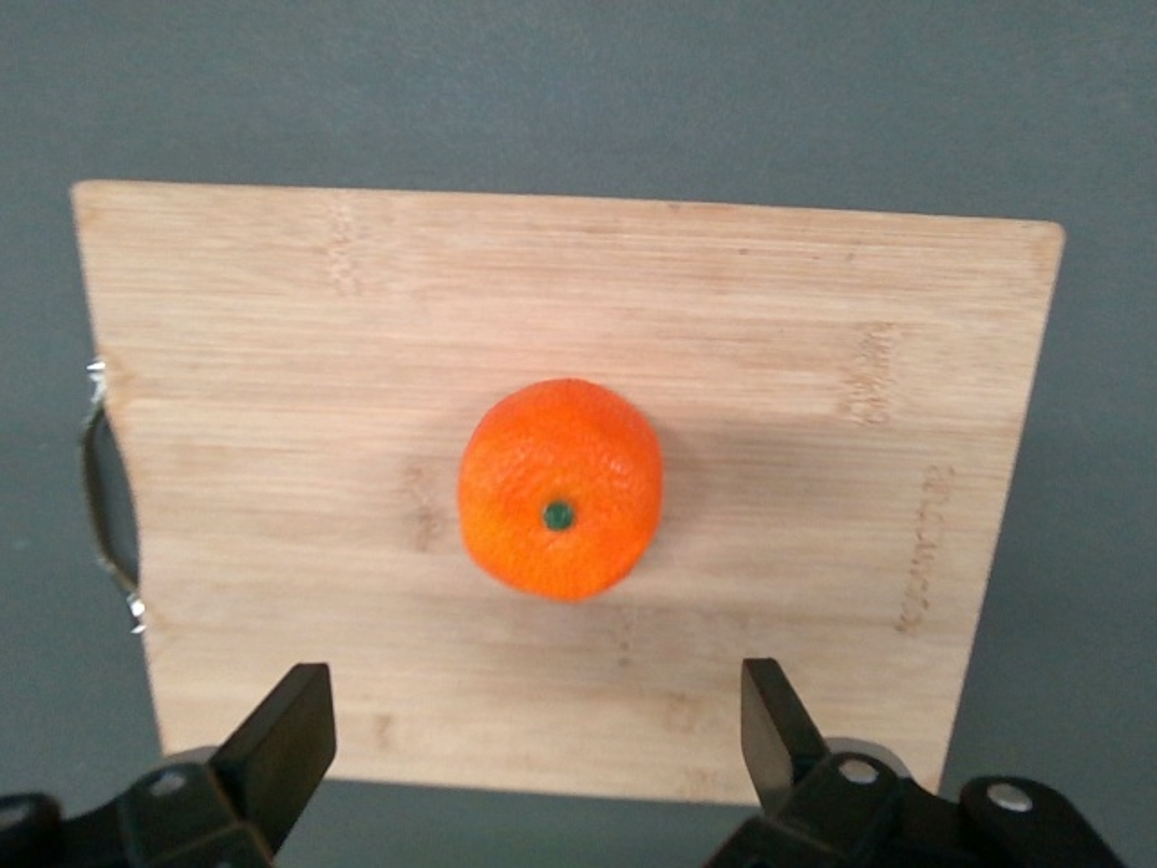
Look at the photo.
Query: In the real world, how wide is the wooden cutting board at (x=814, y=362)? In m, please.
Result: 0.324 metres.
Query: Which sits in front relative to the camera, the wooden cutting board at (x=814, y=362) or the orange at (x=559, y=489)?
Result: The orange.
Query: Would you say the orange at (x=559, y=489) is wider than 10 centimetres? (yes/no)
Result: No.
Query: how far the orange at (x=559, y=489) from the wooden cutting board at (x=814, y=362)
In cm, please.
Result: 10.3 centimetres.
